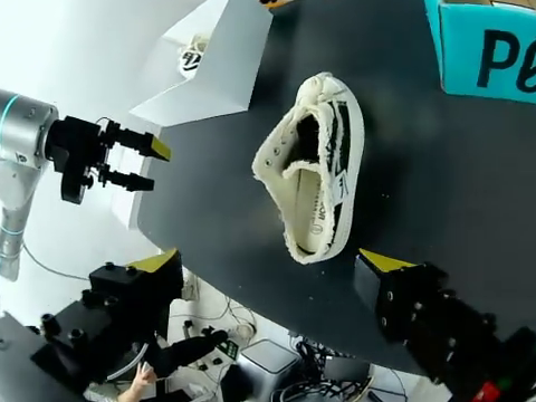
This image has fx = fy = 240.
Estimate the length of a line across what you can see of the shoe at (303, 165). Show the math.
Actual span: about 13.2 cm
Edge pixels: (255, 158), (357, 174)
Span in the image = sqrt((357 - 255)^2 + (174 - 158)^2) = 103 px
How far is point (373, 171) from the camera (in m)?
0.288
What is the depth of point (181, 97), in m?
0.448
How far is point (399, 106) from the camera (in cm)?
28.2
